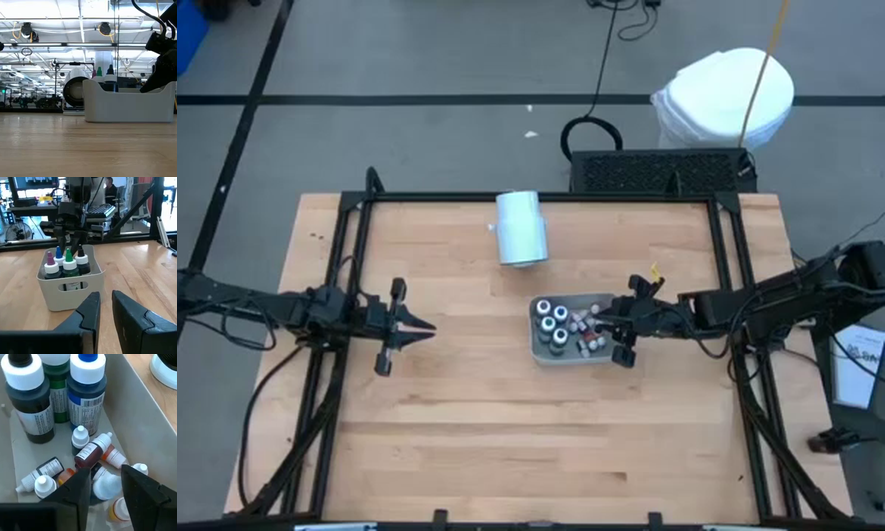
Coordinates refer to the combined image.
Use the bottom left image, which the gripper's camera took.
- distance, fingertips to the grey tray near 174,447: 5.3 centimeters.
